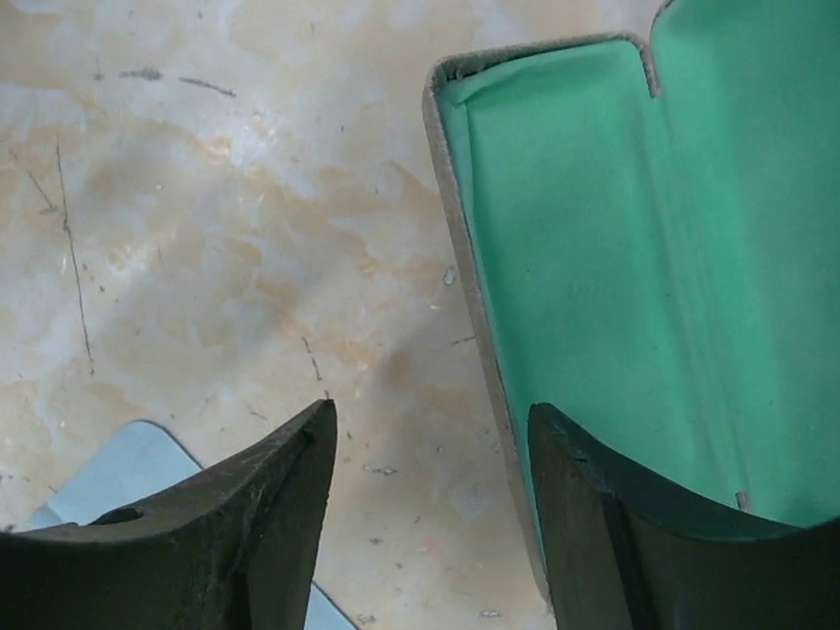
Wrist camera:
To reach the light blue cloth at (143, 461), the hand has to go left.
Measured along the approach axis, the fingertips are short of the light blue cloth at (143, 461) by 10mm.
